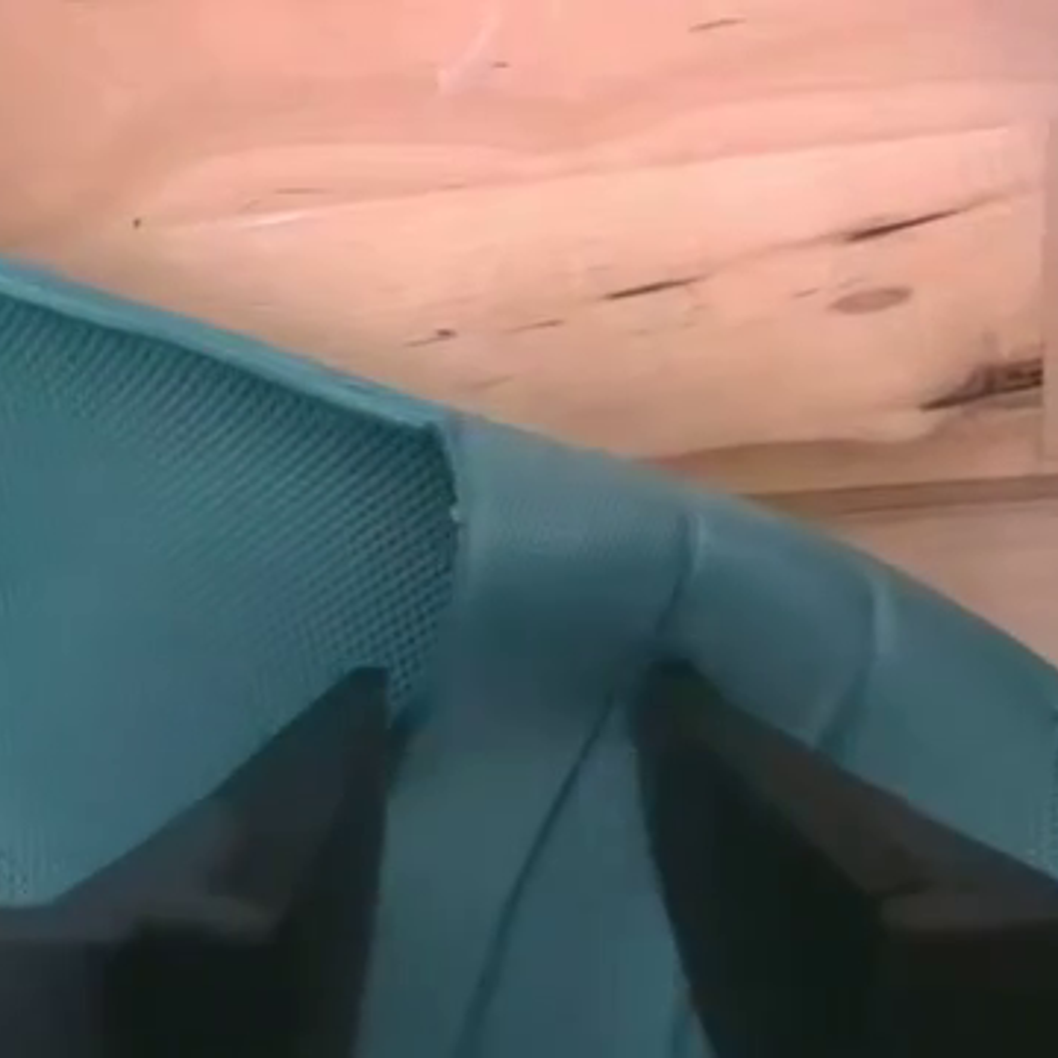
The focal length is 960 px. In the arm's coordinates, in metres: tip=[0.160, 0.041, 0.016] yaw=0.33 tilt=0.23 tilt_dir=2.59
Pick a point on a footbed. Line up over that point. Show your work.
Footbed: pixel (527, 662)
Spot straight below the gripper: (528, 690)
Gap right in the picture ~ 0.000 m
Gap up in the picture ~ 0.004 m
Picture right, in the arm's axes = (cos(yaw), sin(yaw)) = (cos(0.33), sin(0.33)) = (0.946, 0.324)
Picture up, in the arm's axes = (-sin(yaw), cos(yaw)) = (-0.324, 0.946)
Move = gap right * picture right + gap up * picture up = 0.000 * (0.946, 0.324) + 0.004 * (-0.324, 0.946) = (-0.001, 0.004) m
Goal = tip + move = (0.160, 0.041) + (-0.001, 0.004) = (0.159, 0.045) m
Length of the move = sqrt((-0.001)**2 + 0.004**2) = 0.004 m
Lined up before the move (within 0.02 m)? 0.004 < 0.02, so yes
